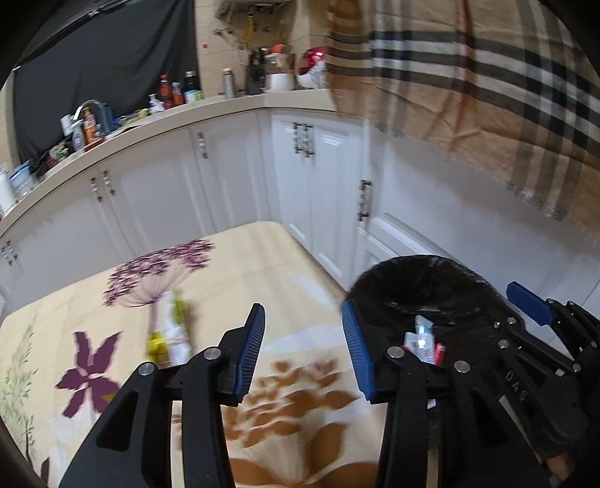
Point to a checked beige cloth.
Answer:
(469,83)

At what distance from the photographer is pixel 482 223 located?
0.308m

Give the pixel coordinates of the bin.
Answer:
[424,282]

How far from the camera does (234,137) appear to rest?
0.860 m

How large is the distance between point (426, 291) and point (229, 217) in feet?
3.108

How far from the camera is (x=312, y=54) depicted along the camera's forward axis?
71.0cm

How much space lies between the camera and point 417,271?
1.152 ft

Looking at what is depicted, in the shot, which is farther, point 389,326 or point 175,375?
point 389,326

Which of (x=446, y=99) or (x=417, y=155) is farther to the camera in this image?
(x=417, y=155)

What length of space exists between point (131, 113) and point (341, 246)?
4.687 feet

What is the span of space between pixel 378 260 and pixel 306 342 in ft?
1.621

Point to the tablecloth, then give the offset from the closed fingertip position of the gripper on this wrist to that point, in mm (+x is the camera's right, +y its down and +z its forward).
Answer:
[263,270], offset (-42, -15, 106)

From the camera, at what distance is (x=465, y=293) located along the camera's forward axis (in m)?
0.312

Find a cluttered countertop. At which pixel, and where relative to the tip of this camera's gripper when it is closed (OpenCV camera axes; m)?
[180, 116], offset (-0.469, -0.551, 0.547)

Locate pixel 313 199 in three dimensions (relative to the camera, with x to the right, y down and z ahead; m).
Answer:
(0.037, -0.191, 0.830)

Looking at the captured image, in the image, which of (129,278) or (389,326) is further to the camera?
(389,326)

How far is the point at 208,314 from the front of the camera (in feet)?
0.646

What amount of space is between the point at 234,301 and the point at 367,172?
1.515 feet

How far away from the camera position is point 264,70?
3.095 feet

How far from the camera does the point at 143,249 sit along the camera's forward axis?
2.952ft

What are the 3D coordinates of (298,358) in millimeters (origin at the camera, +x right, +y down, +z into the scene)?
(-3, 81, 162)
